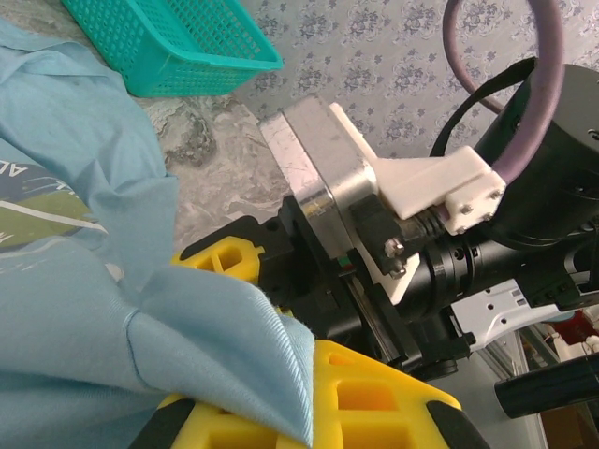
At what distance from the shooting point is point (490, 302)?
38.7 cm

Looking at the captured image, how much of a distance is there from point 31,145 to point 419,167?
1.139 feet

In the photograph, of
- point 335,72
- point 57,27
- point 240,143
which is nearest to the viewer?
point 57,27

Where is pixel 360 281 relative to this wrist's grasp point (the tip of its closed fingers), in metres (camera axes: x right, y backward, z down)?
(0.022, -0.059, -0.012)

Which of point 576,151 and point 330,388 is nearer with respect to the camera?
point 330,388

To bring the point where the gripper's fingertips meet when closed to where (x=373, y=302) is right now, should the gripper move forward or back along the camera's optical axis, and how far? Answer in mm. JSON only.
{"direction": "forward", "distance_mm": 54}

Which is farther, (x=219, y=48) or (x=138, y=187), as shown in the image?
(x=219, y=48)

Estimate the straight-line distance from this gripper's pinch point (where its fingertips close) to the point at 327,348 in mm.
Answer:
11

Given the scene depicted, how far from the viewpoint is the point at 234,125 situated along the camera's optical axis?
0.59 metres

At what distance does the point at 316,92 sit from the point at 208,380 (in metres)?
0.66

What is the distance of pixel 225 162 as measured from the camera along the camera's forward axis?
0.52 m

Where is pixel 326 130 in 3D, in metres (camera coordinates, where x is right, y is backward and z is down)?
(0.007, -0.113, -0.029)

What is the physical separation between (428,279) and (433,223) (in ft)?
0.19

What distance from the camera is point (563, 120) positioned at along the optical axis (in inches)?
5.05

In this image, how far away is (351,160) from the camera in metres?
0.10

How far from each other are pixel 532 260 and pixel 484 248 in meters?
0.04

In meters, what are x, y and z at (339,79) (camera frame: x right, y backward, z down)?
(0.062, -0.646, -0.256)

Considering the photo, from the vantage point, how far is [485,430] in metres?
0.62

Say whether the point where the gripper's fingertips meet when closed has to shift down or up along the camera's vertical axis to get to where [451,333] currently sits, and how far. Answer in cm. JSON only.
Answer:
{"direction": "down", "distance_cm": 8.0}

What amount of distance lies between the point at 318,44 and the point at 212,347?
655mm

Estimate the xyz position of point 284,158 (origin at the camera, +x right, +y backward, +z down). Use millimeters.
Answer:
(-6, -114, -21)

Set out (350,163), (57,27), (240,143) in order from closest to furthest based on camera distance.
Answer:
1. (350,163)
2. (57,27)
3. (240,143)

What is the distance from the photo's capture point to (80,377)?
0.07m

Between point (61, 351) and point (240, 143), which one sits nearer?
point (61, 351)

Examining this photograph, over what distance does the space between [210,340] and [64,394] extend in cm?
3.8

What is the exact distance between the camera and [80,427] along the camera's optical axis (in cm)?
7.9

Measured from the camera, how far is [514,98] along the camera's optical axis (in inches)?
5.47
